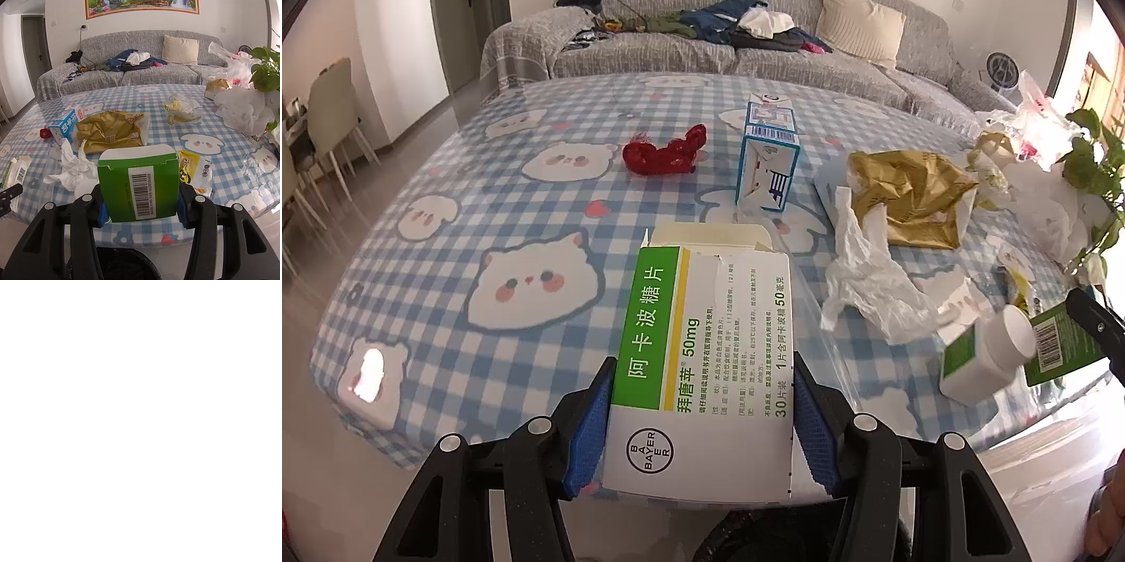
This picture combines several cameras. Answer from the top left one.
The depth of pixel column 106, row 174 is 7.7cm.
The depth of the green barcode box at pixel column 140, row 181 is 7.8cm.
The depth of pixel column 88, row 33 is 125.4cm.
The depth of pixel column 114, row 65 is 110.1cm.
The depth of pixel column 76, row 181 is 21.3cm.
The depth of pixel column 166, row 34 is 125.2cm.
